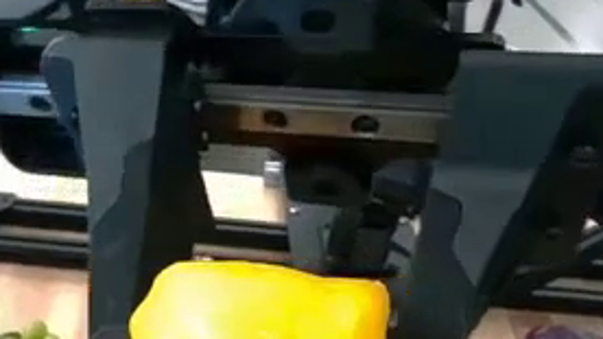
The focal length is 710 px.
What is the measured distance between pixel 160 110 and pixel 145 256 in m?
0.032

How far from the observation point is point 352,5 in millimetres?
169

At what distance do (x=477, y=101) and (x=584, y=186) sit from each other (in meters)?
0.029

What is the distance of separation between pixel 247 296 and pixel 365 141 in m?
0.093

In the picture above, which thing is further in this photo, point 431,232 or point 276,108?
point 276,108

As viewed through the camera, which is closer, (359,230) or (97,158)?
(97,158)

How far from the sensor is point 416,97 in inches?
6.78

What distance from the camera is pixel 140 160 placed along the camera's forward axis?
144 millimetres

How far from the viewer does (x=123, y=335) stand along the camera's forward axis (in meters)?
0.096

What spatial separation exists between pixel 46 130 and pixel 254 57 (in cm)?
6.3

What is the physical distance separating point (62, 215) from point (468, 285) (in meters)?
0.573

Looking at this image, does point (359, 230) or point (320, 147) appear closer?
point (320, 147)

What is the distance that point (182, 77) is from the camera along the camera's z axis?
0.163 meters

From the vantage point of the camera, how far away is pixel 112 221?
0.138 metres

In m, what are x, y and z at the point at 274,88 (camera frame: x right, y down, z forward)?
(-0.007, -0.019, 0.176)

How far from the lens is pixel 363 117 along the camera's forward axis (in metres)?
0.173

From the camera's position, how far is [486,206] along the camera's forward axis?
0.136 metres

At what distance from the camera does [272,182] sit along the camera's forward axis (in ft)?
2.514

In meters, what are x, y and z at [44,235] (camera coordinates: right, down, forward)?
(-0.235, 0.059, 0.621)

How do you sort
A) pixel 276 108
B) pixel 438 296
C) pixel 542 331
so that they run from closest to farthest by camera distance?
pixel 438 296
pixel 276 108
pixel 542 331

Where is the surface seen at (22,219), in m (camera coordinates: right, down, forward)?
(-0.261, 0.046, 0.634)

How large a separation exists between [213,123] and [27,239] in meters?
0.491

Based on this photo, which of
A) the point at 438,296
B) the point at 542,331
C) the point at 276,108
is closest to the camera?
the point at 438,296
